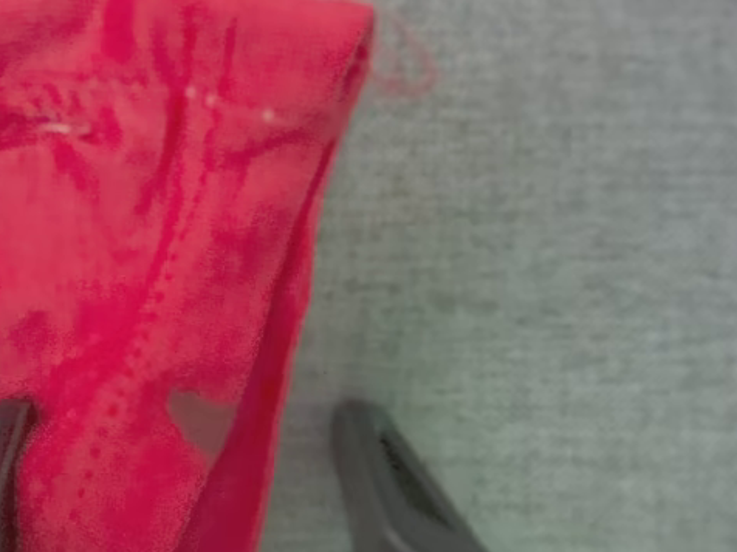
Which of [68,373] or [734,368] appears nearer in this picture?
[68,373]

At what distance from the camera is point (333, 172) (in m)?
0.10

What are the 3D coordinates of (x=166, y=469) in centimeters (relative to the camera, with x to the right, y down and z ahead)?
(-2.2, 2.2, 8.2)

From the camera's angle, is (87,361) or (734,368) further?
(734,368)

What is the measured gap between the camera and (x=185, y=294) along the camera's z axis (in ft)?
0.28

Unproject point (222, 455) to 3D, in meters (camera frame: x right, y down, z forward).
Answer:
(-0.017, 0.021, 0.089)

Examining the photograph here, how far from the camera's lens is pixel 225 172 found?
0.09 metres

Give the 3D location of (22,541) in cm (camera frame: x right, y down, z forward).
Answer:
(-3.8, 3.0, 7.6)

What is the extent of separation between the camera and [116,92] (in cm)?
8.9

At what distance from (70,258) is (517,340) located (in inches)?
2.22

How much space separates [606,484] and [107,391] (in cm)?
6.4

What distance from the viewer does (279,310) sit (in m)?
0.09

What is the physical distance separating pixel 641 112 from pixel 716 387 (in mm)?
36

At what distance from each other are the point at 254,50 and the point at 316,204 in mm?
19

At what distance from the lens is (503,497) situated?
10.0 cm

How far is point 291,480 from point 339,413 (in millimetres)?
10

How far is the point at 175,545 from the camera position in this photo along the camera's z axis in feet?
0.27

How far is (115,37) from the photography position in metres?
0.09

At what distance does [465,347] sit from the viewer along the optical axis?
0.10 meters

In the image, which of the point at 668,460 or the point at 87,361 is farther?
the point at 668,460

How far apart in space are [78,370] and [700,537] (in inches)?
3.21
